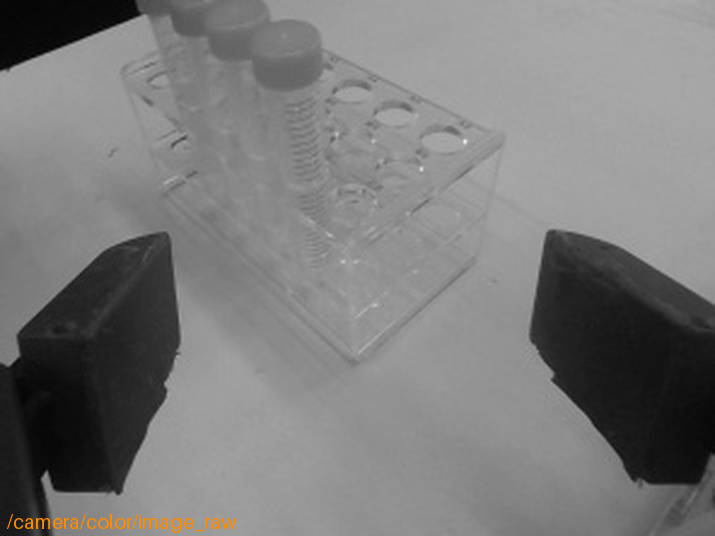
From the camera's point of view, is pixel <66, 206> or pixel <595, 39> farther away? pixel <595, 39>
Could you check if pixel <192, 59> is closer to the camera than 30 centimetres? Yes
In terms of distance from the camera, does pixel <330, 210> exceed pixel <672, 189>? No
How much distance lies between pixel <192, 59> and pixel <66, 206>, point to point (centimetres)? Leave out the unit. 15
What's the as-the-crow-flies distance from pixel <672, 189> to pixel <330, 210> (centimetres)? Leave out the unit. 20
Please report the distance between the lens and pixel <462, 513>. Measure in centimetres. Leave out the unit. 18
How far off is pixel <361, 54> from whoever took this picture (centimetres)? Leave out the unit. 38
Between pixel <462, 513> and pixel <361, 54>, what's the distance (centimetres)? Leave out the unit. 31
